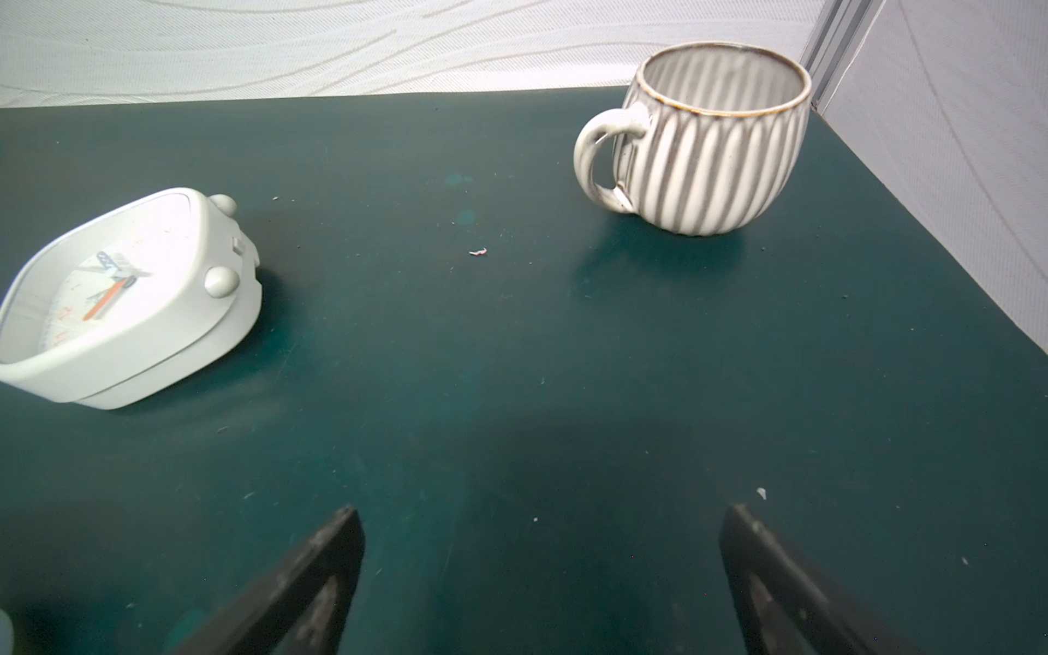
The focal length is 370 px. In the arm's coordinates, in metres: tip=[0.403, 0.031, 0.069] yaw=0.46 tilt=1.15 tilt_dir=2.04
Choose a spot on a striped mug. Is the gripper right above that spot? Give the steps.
Striped mug: pixel (707, 126)
Spot straight below the gripper: (534, 568)
Gap right in the picture ~ 0.087 m
Gap up in the picture ~ 0.172 m
Picture right, in the arm's axes = (cos(yaw), sin(yaw)) = (cos(0.46), sin(0.46)) = (0.896, 0.444)
Picture up, in the arm's axes = (-sin(yaw), cos(yaw)) = (-0.444, 0.896)
Move = gap right * picture right + gap up * picture up = 0.087 * (0.896, 0.444) + 0.172 * (-0.444, 0.896) = (0.002, 0.193) m
Target = tip + move = (0.403, 0.031) + (0.002, 0.193) = (0.405, 0.224) m
Distance to move = sqrt(0.002**2 + 0.193**2) = 0.193 m
Lined up (within 0.02 m)? 0.193 >= 0.02, so no
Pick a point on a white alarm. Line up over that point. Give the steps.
White alarm: pixel (136, 298)
Spot straight below the gripper: (534, 568)
Gap right in the picture ~ -0.190 m
Gap up in the picture ~ 0.093 m
Picture right, in the arm's axes = (cos(yaw), sin(yaw)) = (cos(0.46), sin(0.46)) = (0.896, 0.444)
Picture up, in the arm's axes = (-sin(yaw), cos(yaw)) = (-0.444, 0.896)
Move = gap right * picture right + gap up * picture up = -0.190 * (0.896, 0.444) + 0.093 * (-0.444, 0.896) = (-0.212, -0.001) m
Target = tip + move = (0.403, 0.031) + (-0.212, -0.001) = (0.191, 0.030) m
Distance to move = sqrt((-0.212)**2 + (-0.001)**2) = 0.212 m
Lined up to begin with (within 0.02 m)? 0.212 >= 0.02, so no
